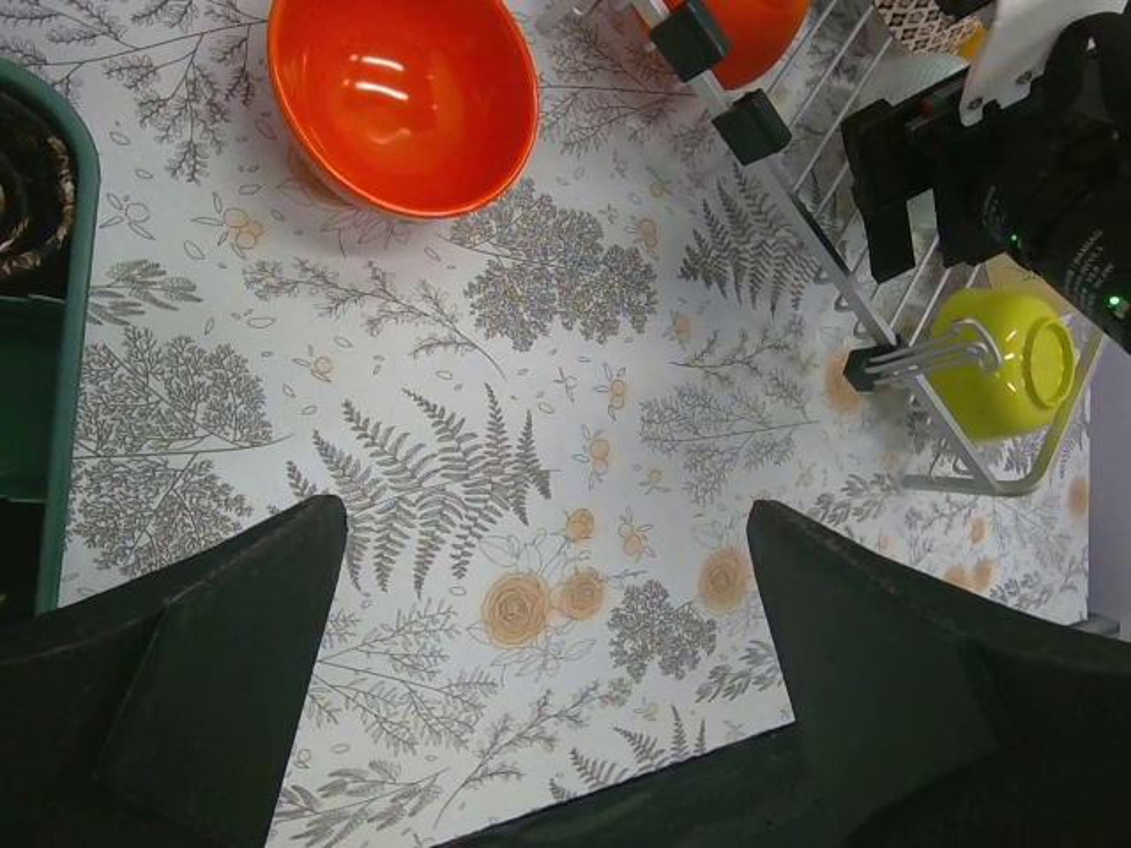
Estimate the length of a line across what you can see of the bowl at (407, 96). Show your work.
Physical size ~ 10.6 cm
Edges: (281, 109), (538, 109)
Size in pixels = 538 - 281 = 257 px
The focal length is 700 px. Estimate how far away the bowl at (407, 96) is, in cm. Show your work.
Distance from the camera = focal length * physical size / size in pixels = 700 * 10.6 / 257 = 28.9 cm
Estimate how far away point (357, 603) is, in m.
0.325
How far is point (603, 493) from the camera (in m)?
0.392
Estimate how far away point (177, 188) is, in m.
0.284
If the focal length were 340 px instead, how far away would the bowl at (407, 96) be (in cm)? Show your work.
Distance from the camera = focal length * physical size / size in pixels = 340 * 10.6 / 257 = 14.0 cm
